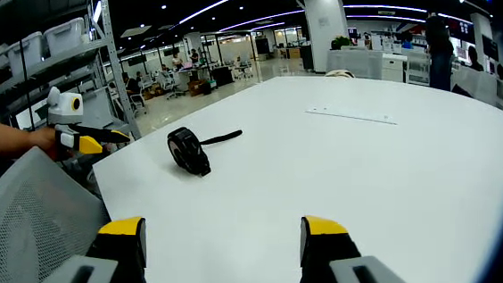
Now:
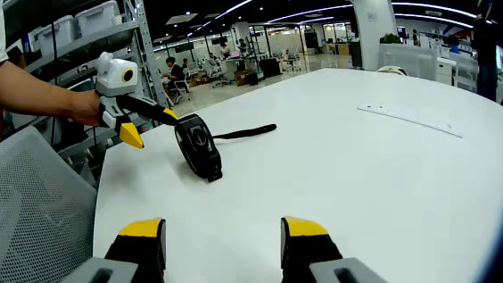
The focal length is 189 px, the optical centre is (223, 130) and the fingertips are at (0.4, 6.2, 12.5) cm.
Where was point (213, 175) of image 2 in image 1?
[205, 171]
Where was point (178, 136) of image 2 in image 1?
[173, 145]
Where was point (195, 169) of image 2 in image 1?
[191, 170]
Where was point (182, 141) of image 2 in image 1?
[177, 148]
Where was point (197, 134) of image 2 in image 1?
[191, 141]
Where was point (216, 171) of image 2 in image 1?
[206, 171]
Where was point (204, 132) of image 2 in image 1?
[195, 140]
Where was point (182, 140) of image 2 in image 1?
[177, 148]
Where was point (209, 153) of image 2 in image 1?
[198, 156]
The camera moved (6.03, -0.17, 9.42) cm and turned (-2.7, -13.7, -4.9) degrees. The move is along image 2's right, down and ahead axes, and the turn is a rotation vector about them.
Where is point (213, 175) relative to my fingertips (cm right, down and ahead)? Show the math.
Same point in image 1: (205, 171)
Lens distortion: small
Corrected for the turn = (205, 171) rotated by (2.7, 13.7, 4.9) degrees = (247, 162)
Parallax in x = 247 - 213 = 34 px
Pixels from centre = 247 - 223 = 24 px
Depth = (focal length × move right - pixels from centre × move ahead) / parallax = (189 × 6.03 - 24 × 9.42) / 34 = (1139.67 - 226.08) / 34 = 913.59 / 34 = 26.9 cm
Right of the camera ≈ -1.6 cm
Down from the camera ≈ 6.4 cm
Offset = (right, down, depth) - fingertips = (-1.6, 6.4, 26.9) - (0.4, 6.2, 12.5) = (-2.0, 0.2, 14.4) cm
Between the fingers? no
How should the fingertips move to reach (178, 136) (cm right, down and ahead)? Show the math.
Same point in image 1: (173, 145)
Lens distortion: small
Corrected for the turn = (173, 145) rotated by (2.7, 13.7, 4.9) degrees = (219, 133)
Parallax in x = 219 - 178 = 41 px
Pixels from centre = 219 - 223 = -4 px
Depth = (focal length × move right - pixels from centre × move ahead) / parallax = (189 × 6.03 - (-4) × 9.42) / 41 = (1139.67 - (-37.68)) / 41 = 1177.35 / 41 = 28.7 cm
Right of the camera ≈ -7.0 cm
Down from the camera ≈ 0.8 cm
Offset = (right, down, depth) - fingertips = (-7.0, 0.8, 28.7) - (0.4, 6.2, 12.5) = (-7.4, -5.4, 16.2) cm
Between the fingers? no
